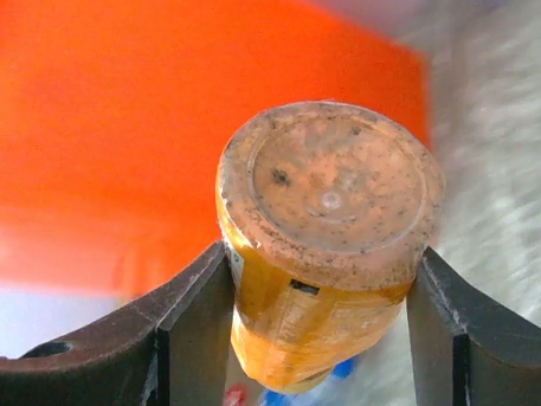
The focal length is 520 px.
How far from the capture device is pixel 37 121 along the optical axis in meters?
0.33

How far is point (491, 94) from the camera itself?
368 mm

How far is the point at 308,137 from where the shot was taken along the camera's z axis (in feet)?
0.45

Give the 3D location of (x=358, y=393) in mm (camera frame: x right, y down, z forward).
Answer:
(83, 179, 479)

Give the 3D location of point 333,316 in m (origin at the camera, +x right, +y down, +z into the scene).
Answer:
(0.016, 0.028, 0.127)

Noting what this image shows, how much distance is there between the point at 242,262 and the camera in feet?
0.41

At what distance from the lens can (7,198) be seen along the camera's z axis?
0.33 m

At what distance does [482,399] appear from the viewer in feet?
0.20

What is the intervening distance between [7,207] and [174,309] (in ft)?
0.89

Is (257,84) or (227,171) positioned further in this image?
(257,84)

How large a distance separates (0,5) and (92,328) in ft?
1.04

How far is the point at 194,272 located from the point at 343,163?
46 millimetres

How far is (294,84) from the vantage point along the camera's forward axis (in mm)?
410

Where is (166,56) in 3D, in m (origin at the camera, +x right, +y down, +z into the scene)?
(-0.072, -0.104, 0.375)

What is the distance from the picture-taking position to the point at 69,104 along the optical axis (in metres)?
0.34

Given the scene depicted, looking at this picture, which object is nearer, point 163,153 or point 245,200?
point 245,200

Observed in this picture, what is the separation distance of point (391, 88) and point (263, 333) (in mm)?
352

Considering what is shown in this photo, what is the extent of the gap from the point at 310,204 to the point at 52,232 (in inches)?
11.22

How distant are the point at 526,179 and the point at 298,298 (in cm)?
25.5

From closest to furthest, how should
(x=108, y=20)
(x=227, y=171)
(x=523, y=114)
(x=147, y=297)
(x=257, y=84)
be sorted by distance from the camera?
(x=147, y=297) → (x=227, y=171) → (x=523, y=114) → (x=108, y=20) → (x=257, y=84)

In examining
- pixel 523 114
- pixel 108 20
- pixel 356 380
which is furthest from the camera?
pixel 356 380

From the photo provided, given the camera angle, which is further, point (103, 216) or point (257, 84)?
point (257, 84)

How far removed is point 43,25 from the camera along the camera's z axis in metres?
0.35
